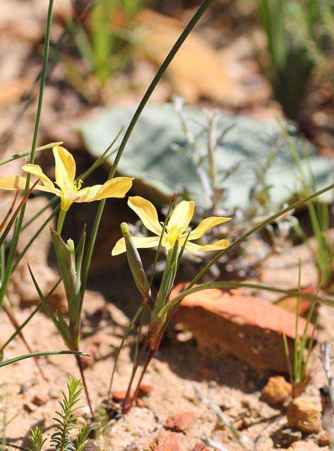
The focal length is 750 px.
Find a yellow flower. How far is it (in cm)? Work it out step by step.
Position in the image: (171, 227)
Edges: (119, 239), (226, 239)
Span in the image = 226 − 119 = 107 px
True span ≈ 3.5 cm
Distance = focal length × true span ÷ span in the image = 750 × 3.5 ÷ 107 = 24.5 cm
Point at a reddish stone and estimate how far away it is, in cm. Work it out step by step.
Position in the image: (239, 327)
Edges: (170, 297), (293, 344)
Span in the image = √((293 − 170)² + (344 − 297)²) = 132 px
True span ≈ 5.5 cm
Distance = focal length × true span ÷ span in the image = 750 × 5.5 ÷ 132 = 31.2 cm
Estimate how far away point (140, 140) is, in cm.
42.2
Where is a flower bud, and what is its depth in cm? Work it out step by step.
Position in the image: (136, 266)
Edges: (122, 222), (151, 307)
Span in the image = √((151 − 122)² + (307 − 222)²) = 90 px
True span ≈ 2.8 cm
Distance = focal length × true span ÷ span in the image = 750 × 2.8 ÷ 90 = 23.3 cm
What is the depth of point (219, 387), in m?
0.306
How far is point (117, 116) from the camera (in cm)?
43.3
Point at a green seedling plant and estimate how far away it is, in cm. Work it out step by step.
Position in the image: (300, 348)
Edges: (295, 397), (299, 260)
Span in the image = √((299 − 295)² + (397 − 260)²) = 137 px
True span ≈ 5.3 cm
Distance = focal length × true span ÷ span in the image = 750 × 5.3 ÷ 137 = 29.0 cm
